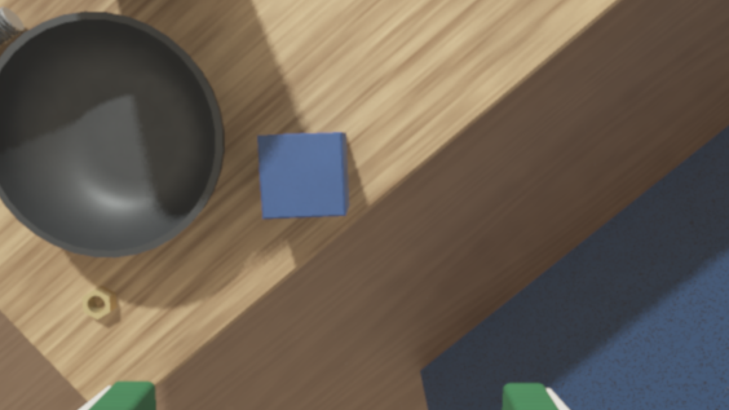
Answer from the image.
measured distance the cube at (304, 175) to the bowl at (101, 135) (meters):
0.10
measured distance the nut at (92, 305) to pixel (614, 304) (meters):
0.65
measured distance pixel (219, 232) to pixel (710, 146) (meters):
0.91
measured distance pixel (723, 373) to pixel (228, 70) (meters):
0.52
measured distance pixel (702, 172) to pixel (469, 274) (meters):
0.41
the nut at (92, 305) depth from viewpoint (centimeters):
25
